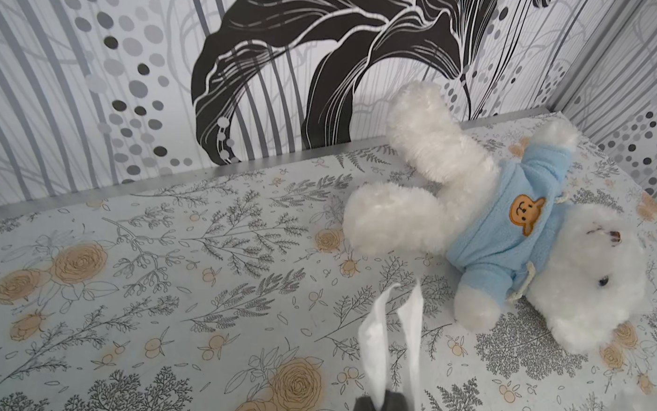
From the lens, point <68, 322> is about 0.285m away.
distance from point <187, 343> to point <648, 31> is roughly 0.781m
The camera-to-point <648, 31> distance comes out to 0.475m.
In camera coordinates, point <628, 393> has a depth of 0.270m.
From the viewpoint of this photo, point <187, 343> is 0.280m away.
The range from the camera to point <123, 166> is 0.384m.
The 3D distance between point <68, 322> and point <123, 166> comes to 0.161m.
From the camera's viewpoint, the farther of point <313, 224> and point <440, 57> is point <440, 57>.
